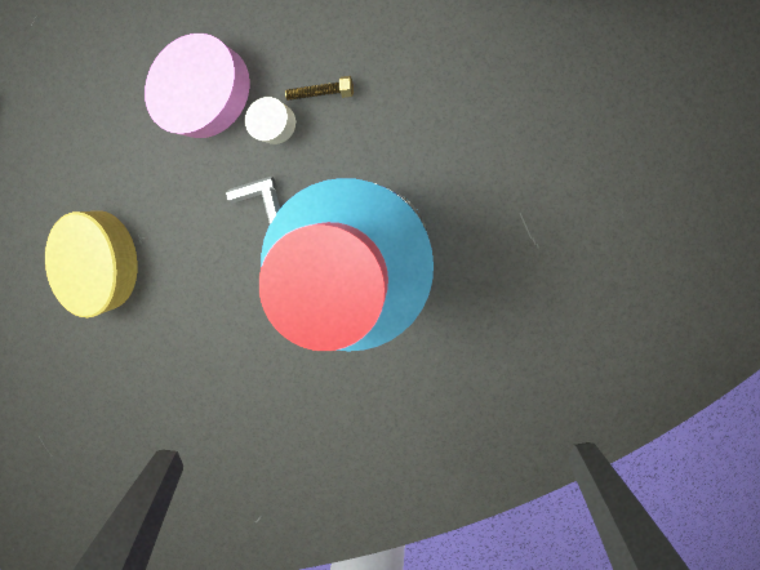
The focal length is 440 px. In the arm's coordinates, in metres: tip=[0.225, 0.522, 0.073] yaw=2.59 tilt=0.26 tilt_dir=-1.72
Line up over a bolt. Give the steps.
Bolt: pixel (323, 89)
Spot straight below the gripper: (398, 332)
Gap right in the picture ≈ -0.034 m
Gap up in the picture ≈ 0.119 m
Picture right, in the arm's axes = (cos(yaw), sin(yaw)) = (cos(2.59), sin(2.59)) = (-0.852, 0.524)
Picture up, in the arm's axes = (-sin(yaw), cos(yaw)) = (-0.524, -0.852)
Move = gap right × picture right + gap up × picture up = -0.034 × (-0.852, 0.524) + 0.119 × (-0.524, -0.852) = (-0.033, -0.119) m
Target = tip + move = (0.225, 0.522) + (-0.033, -0.119) = (0.192, 0.403) m
Distance to move = √((-0.033)² + (-0.119)²) = 0.123 m
Lined up before the move (within 0.02 m)? 0.123 ≥ 0.02, so no
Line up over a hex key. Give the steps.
Hex key: pixel (256, 190)
Spot straight below the gripper: (398, 332)
Gap right in the picture ≈ -0.069 m
Gap up in the picture ≈ 0.072 m
Picture right, in the arm's axes = (cos(yaw), sin(yaw)) = (cos(2.59), sin(2.59)) = (-0.852, 0.524)
Picture up, in the arm's axes = (-sin(yaw), cos(yaw)) = (-0.524, -0.852)
Move = gap right × picture right + gap up × picture up = -0.069 × (-0.852, 0.524) + 0.072 × (-0.524, -0.852) = (0.021, -0.098) m
Target = tip + move = (0.225, 0.522) + (0.021, -0.098) = (0.246, 0.424) m
Distance to move = √(0.021² + (-0.098)²) = 0.100 m
Lined up before the move (within 0.02 m)? 0.100 ≥ 0.02, so no
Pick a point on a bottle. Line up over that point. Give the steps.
Bottle: pixel (341, 271)
Spot straight below the gripper: (398, 332)
Gap right in the picture ≈ -0.007 m
Gap up in the picture ≈ 0.048 m
Picture right, in the arm's axes = (cos(yaw), sin(yaw)) = (cos(2.59), sin(2.59)) = (-0.852, 0.524)
Picture up, in the arm's axes = (-sin(yaw), cos(yaw)) = (-0.524, -0.852)
Move = gap right × picture right + gap up × picture up = -0.007 × (-0.852, 0.524) + 0.048 × (-0.524, -0.852) = (-0.019, -0.045) m
Target = tip + move = (0.225, 0.522) + (-0.019, -0.045) = (0.206, 0.477) m
Distance to move = √((-0.019)² + (-0.045)²) = 0.049 m
Lined up before the move (within 0.02 m)? 0.049 ≥ 0.02, so no
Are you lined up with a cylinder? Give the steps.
Cylinder: pixel (196, 87)
Spot straight below the gripper: (398, 332)
Gap right in the picture ≈ -0.095 m
Gap up in the picture ≈ 0.124 m
Picture right, in the arm's axes = (cos(yaw), sin(yaw)) = (cos(2.59), sin(2.59)) = (-0.852, 0.524)
Picture up, in the arm's axes = (-sin(yaw), cos(yaw)) = (-0.524, -0.852)
Move = gap right × picture right + gap up × picture up = -0.095 × (-0.852, 0.524) + 0.124 × (-0.524, -0.852) = (0.016, -0.155) m
Target = tip + move = (0.225, 0.522) + (0.016, -0.155) = (0.241, 0.367) m
Distance to move = √(0.016² + (-0.155)²) = 0.156 m
Lined up (within 0.02 m)? 0.156 ≥ 0.02, so no
